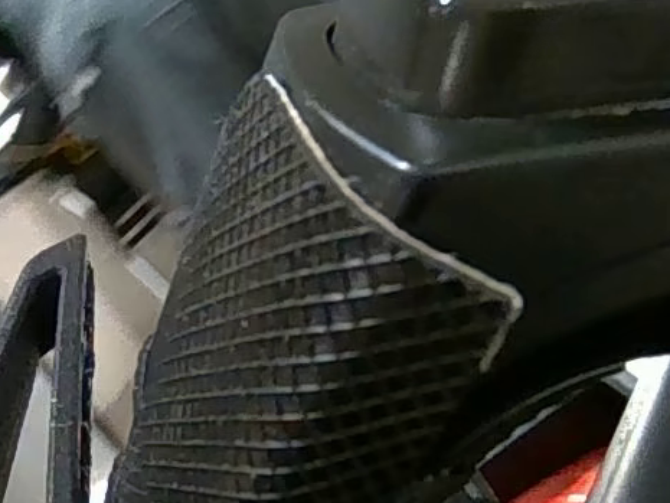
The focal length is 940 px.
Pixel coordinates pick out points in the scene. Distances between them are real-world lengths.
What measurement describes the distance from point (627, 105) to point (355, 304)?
0.057 ft

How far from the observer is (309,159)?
5.6 cm

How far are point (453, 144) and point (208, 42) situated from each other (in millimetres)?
845

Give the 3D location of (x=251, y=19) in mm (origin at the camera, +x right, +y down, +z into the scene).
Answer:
(-77, -208, 868)

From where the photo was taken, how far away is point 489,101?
53 millimetres

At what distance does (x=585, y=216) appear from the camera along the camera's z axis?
0.053 metres

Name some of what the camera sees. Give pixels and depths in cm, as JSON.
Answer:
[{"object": "kettle", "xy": [303, 425], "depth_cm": 5.8}]

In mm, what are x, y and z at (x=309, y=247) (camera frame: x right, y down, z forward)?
(-2, 0, 56)

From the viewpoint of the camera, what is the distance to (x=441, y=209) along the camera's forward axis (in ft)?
0.169

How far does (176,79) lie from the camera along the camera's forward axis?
876mm

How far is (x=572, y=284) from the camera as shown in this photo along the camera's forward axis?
54mm

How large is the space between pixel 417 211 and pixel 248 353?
0.015 meters

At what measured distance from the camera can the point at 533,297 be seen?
5.4 cm

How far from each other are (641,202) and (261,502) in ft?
0.093

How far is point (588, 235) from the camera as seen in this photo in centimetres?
5.4

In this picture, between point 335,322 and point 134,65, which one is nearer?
point 335,322

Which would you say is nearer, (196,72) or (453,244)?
(453,244)

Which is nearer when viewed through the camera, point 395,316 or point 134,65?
point 395,316
